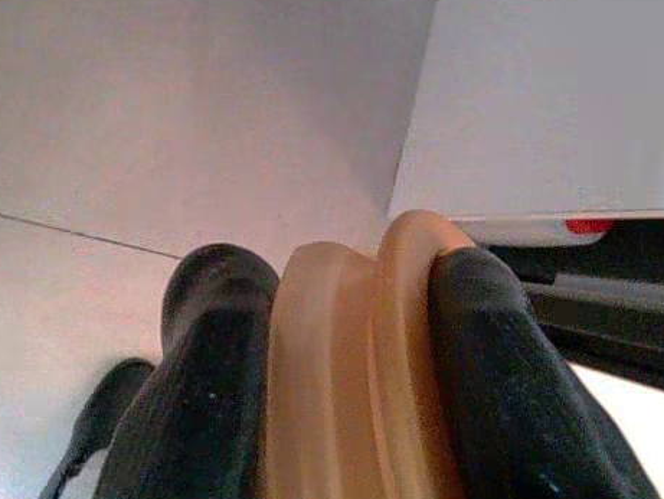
**Question:** Compared with the tiled floor at column 56, row 81, is the spot at column 339, row 261 farther from the camera? Answer yes or no.
**Answer:** no

**Question:** Looking at this photo, what's the depth of the spot at column 455, row 374?
**Answer:** ~7.1 cm

**Question:** How much extra distance from the camera does the spot at column 347, row 75 have compared with the orange plate-like dish at column 359, row 457?
**Answer:** ~60.3 cm

**Question:** Which is the far one, the spot at column 631, row 36 or the spot at column 284, row 281?
**Answer:** the spot at column 631, row 36

**Question:** what is distance of the spot at column 259, row 341 to the camera
**Answer:** ~7.4 cm

**Question:** dist the orange plate-like dish at column 359, row 457 to the tiled floor at column 56, row 81?
**Answer:** ~62.5 cm

**Question:** Roughly how far is the spot at column 347, row 75 from the spot at column 339, row 261 in the actual scene?
**Answer:** ~60.8 cm

